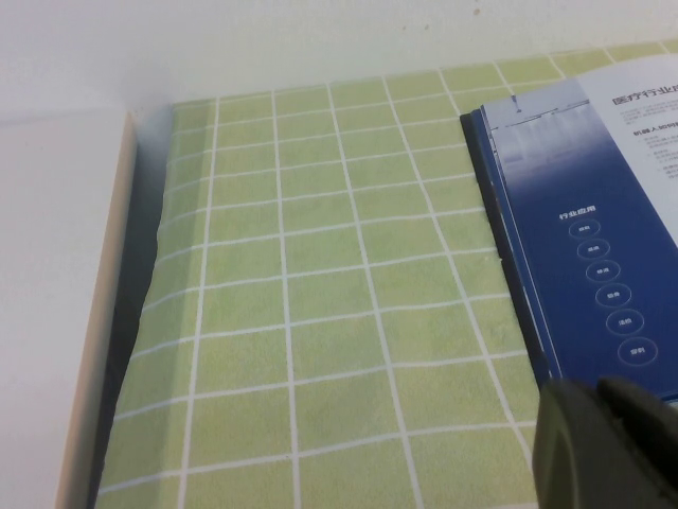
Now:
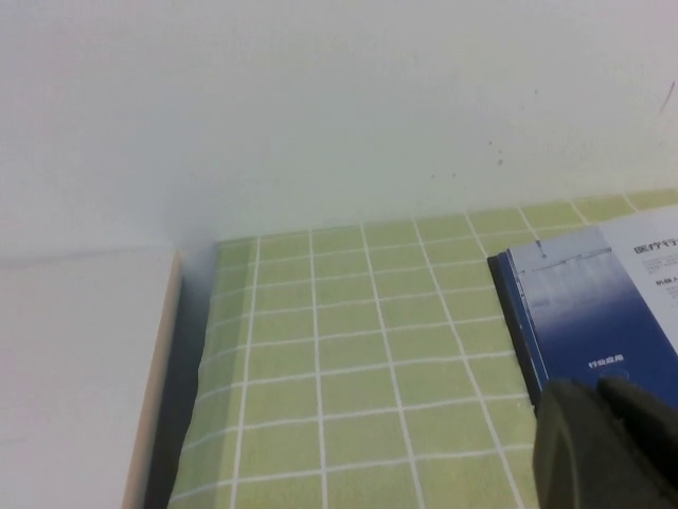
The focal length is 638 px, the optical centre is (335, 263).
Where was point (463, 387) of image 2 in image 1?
[431, 244]
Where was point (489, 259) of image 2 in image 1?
[462, 116]
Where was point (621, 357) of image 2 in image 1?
[593, 208]
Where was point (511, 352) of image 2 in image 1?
[480, 208]
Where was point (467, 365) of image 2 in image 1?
[436, 222]
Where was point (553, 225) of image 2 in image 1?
[530, 81]
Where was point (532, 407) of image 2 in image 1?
[500, 260]
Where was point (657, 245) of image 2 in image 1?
[637, 96]
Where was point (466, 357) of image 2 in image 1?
[435, 215]
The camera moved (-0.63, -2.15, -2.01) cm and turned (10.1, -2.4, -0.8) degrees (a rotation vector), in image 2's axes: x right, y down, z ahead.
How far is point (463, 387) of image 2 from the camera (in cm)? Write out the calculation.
Same point in image 1: (431, 244)
Lens distortion: small
Corrected for the turn = (431, 244) rotated by (-10.1, 2.4, 0.8) degrees = (459, 359)
Parallax in y = 359 - 387 = -28 px
Pixels from centre = 359 - 263 = 96 px
Depth = (focal length * move down - pixels from centre * move ahead) / parallax = (638 * (-2.15) - 96 * (-2.01)) / (-28) = (-1371.7 - (-192.96)) / (-28) = -1178.74 / (-28) = 42.1 cm
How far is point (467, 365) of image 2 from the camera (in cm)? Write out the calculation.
Same point in image 1: (436, 222)
Lens distortion: small
Corrected for the turn = (436, 222) rotated by (-10.1, 2.4, 0.8) degrees = (464, 337)
Parallax in y = 337 - 365 = -28 px
Pixels from centre = 337 - 263 = 74 px
Depth = (focal length * move down - pixels from centre * move ahead) / parallax = (638 * (-2.15) - 74 * (-2.01)) / (-28) = (-1371.7 - (-148.74)) / (-28) = -1222.96 / (-28) = 43.7 cm
